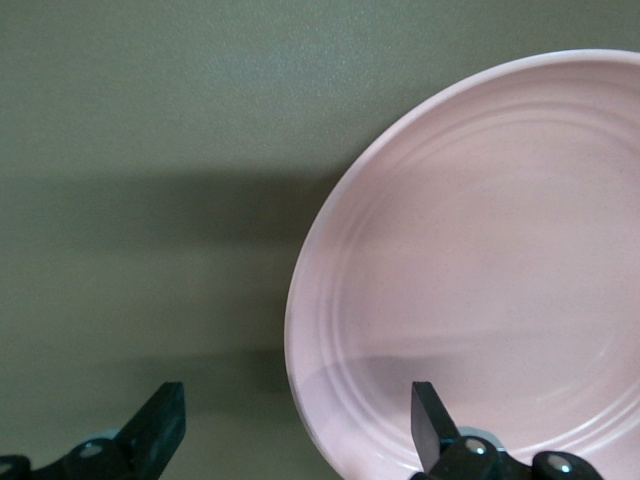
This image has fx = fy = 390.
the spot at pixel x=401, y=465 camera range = 6.7 inches
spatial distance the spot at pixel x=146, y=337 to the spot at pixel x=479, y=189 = 5.8 inches
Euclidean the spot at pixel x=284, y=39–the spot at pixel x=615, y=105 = 4.7 inches
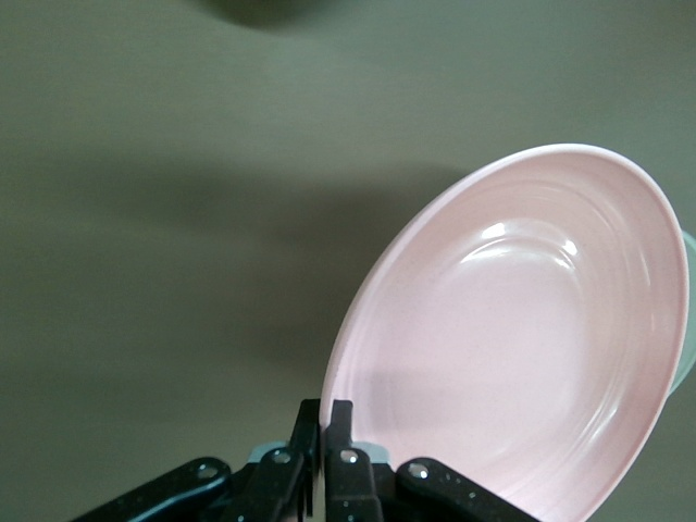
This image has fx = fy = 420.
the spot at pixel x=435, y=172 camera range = 10.8 inches
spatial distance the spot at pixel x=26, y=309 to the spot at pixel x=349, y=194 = 8.0 inches
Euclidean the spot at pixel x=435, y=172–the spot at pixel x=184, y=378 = 8.5 inches
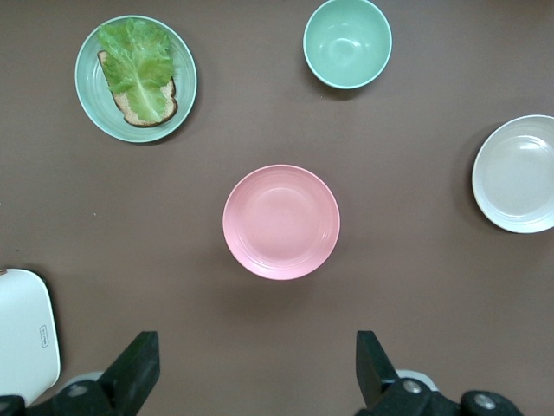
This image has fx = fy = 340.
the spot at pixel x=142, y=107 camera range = 21.4 inches
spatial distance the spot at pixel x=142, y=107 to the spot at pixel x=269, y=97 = 8.2 inches
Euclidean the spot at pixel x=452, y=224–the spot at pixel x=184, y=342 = 20.9 inches
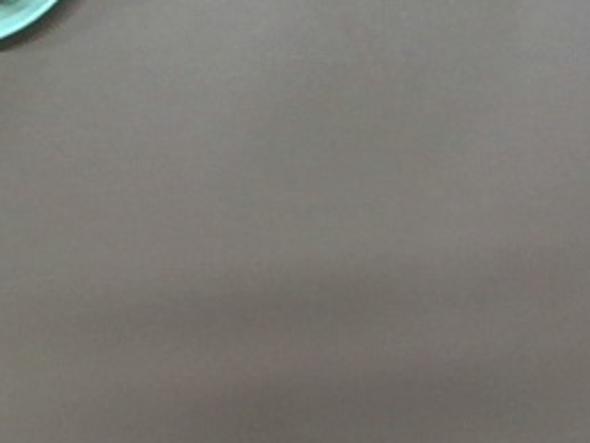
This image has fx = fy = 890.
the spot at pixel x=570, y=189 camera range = 22.3 inches
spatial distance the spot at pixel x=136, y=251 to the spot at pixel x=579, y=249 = 11.4 inches
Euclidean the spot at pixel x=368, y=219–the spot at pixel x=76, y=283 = 7.7 inches
